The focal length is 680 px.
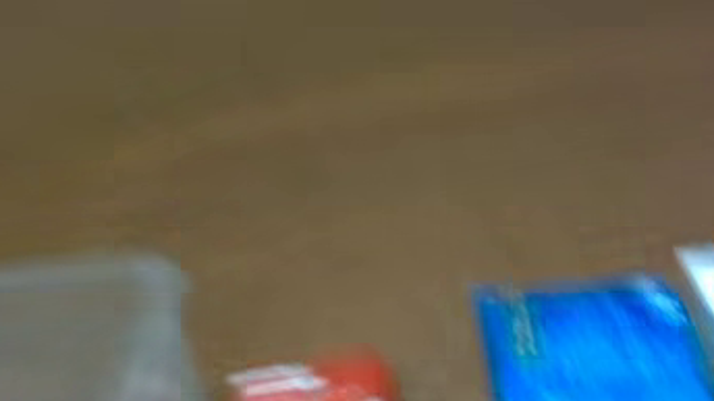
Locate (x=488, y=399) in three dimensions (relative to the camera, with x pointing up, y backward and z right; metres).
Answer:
(-0.092, -0.318, 0.060)

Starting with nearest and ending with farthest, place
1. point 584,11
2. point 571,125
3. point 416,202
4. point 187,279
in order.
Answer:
point 187,279, point 416,202, point 571,125, point 584,11

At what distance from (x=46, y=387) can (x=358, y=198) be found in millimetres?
239

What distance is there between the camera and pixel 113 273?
283 mm

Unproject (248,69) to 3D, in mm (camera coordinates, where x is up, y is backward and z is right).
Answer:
(120, -624, -102)

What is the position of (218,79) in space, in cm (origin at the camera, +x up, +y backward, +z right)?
(11.2, -63.0, -13.0)

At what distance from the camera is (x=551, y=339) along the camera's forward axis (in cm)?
29.9

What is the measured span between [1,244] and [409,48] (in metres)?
0.383

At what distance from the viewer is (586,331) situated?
300 millimetres

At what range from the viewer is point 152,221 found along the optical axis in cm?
49.6

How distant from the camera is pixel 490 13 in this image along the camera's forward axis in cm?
59.8

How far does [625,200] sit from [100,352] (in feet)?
1.018

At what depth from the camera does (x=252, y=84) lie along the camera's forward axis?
631 mm

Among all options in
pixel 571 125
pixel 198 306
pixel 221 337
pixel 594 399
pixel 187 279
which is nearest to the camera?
pixel 594 399

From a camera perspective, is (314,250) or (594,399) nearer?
(594,399)

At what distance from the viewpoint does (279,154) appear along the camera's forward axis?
1.788 feet

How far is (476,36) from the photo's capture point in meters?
0.608

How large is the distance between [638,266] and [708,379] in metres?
0.110

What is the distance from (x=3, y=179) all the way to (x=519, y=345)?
20.23 inches

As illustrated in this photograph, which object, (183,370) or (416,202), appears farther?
(416,202)

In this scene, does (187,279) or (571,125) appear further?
(571,125)

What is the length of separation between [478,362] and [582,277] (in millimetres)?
79

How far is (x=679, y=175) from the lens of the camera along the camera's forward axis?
1.432ft
